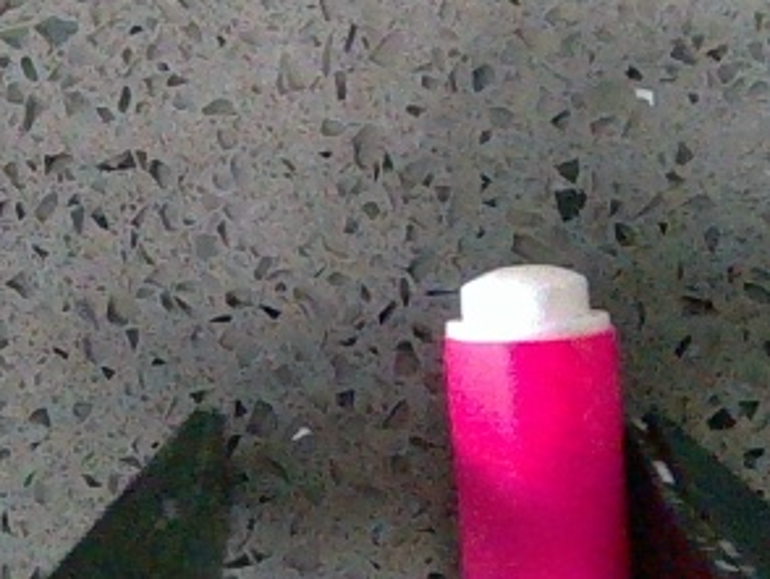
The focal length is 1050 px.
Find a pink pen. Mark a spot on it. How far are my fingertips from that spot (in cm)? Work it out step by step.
Where the fingertips would meet: at (397, 451), depth ~ 10.0 cm
Pink pen: at (532, 354), depth ~ 8.9 cm
Forward = object depth - fingertip depth = 8.9 - 10.0 = -1.1 cm
Right of the fingertips ~ 1.1 cm
Down from the fingertips ~ -1.1 cm
Straight-line distance = sqrt(forward**2 + right**2 + down**2) = sqrt((-1.1)**2 + 1.1**2 + (-1.1)**2) = 1.9 cm
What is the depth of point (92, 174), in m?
0.102
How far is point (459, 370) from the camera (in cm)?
9.3
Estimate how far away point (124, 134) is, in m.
0.102
